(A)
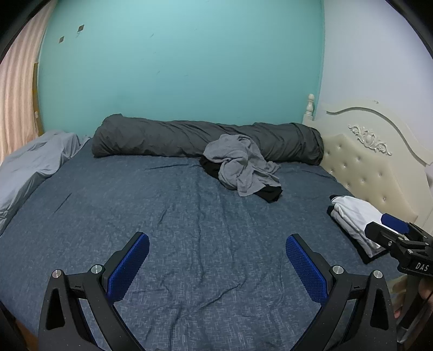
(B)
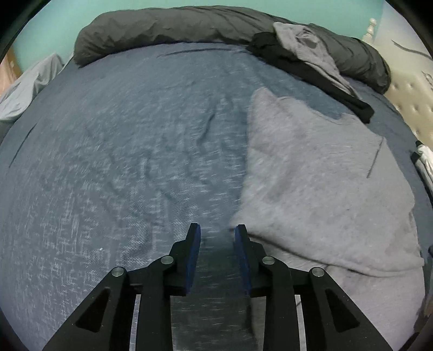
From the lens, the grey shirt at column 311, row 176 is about 7.6 inches away.
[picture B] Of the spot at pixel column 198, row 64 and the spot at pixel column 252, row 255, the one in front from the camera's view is the spot at pixel column 252, row 255.
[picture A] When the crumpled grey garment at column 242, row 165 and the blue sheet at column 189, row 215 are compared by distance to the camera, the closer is the blue sheet.
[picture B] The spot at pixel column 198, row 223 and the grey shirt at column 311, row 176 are 6.0 inches apart.
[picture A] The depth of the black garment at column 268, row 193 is 32.0 inches.
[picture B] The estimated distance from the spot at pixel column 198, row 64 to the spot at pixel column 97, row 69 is 15.7 inches.
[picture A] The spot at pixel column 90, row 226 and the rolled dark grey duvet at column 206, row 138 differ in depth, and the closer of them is the spot at pixel column 90, row 226.
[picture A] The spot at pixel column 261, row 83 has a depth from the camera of 45.0 inches.
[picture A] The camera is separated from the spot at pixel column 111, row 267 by 2.5 inches.
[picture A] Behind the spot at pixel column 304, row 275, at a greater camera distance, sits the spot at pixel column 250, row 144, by 39.1 inches.
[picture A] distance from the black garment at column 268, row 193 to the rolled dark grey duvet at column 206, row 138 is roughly 22.2 inches
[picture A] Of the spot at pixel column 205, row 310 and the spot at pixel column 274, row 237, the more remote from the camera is the spot at pixel column 274, row 237.
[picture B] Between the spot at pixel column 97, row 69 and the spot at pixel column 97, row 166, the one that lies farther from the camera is the spot at pixel column 97, row 69.
